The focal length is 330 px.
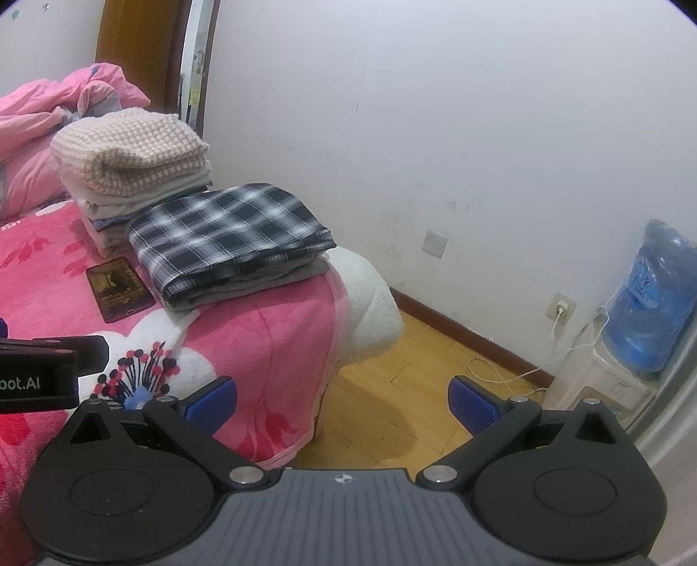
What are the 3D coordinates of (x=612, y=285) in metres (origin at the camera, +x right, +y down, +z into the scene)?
(0.872, -0.002, 0.842)

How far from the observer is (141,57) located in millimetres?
1571

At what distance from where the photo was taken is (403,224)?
4.125 feet

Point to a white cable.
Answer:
[511, 380]

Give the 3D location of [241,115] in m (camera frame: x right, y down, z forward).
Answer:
(-0.562, -0.906, 1.561)

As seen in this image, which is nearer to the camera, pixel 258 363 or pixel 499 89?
pixel 258 363

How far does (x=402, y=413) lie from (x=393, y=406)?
0.04 m

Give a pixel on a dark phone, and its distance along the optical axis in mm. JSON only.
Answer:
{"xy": [118, 288], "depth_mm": 396}

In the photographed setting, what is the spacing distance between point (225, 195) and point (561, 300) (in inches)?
41.73

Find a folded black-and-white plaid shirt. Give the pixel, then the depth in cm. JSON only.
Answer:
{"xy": [227, 235], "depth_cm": 42.5}

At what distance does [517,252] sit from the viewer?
1.03 meters

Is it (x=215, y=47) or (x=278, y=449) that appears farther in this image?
(x=215, y=47)

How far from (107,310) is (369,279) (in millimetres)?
422

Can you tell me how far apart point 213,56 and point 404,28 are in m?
1.26

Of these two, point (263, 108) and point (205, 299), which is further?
point (263, 108)

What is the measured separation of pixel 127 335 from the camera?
338mm

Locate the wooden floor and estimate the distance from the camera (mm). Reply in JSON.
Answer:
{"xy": [413, 359], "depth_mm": 1162}

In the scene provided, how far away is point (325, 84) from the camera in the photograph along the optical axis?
48.08 inches

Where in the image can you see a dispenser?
(648, 297)

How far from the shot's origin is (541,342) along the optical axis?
41.81 inches

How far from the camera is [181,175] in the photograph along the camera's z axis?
0.50 meters

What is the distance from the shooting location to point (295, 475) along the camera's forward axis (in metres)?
0.06
